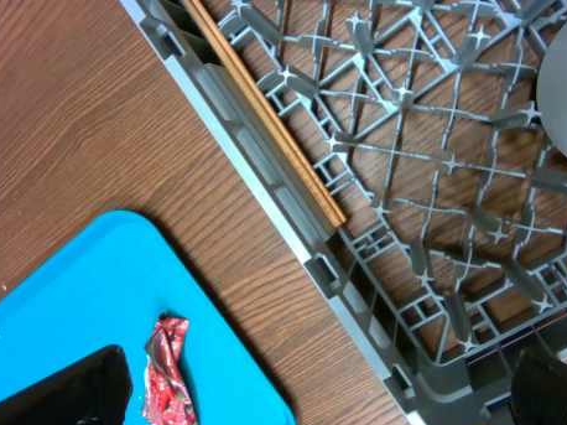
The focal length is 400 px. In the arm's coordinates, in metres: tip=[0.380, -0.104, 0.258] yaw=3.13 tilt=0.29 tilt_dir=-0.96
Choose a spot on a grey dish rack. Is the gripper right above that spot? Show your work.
Grey dish rack: pixel (445, 382)
Where the gripper would land: (373, 205)
Gap right in the picture ≈ 0.063 m
Gap up in the picture ≈ -0.134 m
Picture right, in the arm's axes = (cos(yaw), sin(yaw)) = (cos(3.13), sin(3.13)) = (-1.000, 0.012)
Picture up, in the arm's axes = (-sin(yaw), cos(yaw)) = (-0.012, -1.000)
Move = gap right * picture right + gap up * picture up = 0.063 * (-1.000, 0.012) + (-0.134) * (-0.012, -1.000) = (-0.061, 0.135) m
Target = tip + move = (0.380, -0.104) + (-0.061, 0.135) = (0.319, 0.031) m
Distance to move = sqrt((-0.061)^2 + 0.135^2) = 0.148 m
Lined up (within 0.02 m)? 0.148 >= 0.02, so no
